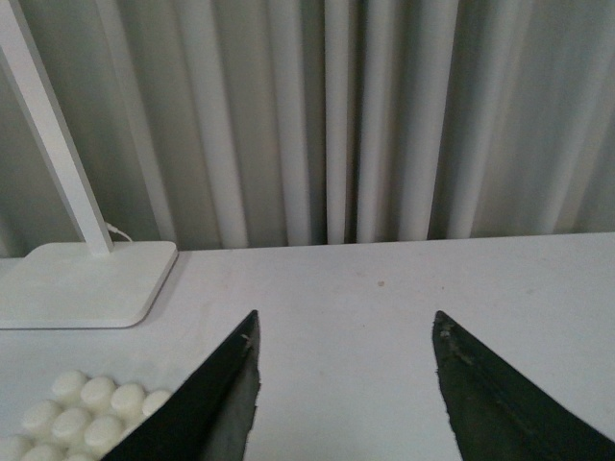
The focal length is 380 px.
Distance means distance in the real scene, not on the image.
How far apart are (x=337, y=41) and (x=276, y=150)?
177 millimetres

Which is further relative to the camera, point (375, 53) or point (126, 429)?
point (375, 53)

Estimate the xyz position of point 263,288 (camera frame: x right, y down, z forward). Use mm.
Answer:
(-58, 71, 506)

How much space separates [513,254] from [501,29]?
30.3cm

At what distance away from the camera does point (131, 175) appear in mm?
582

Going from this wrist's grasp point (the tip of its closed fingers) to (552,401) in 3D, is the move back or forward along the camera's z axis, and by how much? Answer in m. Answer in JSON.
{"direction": "back", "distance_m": 0.033}

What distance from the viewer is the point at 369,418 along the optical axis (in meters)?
0.344

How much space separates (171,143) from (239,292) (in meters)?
0.243

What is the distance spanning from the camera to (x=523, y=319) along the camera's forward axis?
0.446 metres

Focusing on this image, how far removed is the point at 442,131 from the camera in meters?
0.526

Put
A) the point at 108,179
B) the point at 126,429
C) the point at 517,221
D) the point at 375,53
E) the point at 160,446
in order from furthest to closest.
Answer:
the point at 517,221 > the point at 108,179 > the point at 375,53 > the point at 126,429 > the point at 160,446

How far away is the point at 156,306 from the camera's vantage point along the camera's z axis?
18.94 inches

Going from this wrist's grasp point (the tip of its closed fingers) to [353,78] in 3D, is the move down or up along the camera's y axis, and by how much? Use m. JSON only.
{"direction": "up", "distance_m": 0.225}

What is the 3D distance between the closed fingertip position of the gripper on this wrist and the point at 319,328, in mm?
352

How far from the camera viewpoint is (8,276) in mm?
518

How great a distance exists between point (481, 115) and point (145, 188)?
0.495 m

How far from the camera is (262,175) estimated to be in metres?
0.592

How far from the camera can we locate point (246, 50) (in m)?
0.488

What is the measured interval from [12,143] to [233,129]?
0.321 metres

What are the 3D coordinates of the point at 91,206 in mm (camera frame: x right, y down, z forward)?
(-285, -37, 502)

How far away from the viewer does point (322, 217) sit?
2.038ft

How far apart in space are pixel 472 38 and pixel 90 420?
0.590m

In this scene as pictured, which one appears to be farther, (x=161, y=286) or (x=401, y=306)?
(x=161, y=286)

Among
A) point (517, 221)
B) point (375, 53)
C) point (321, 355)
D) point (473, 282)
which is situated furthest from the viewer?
point (517, 221)

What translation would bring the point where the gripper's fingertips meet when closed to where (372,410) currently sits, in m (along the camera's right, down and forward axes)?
(0.051, 0.139, 0.250)

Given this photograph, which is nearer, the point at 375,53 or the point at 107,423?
the point at 107,423

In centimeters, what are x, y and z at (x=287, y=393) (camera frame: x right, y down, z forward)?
(-1.9, 15.3, 36.8)
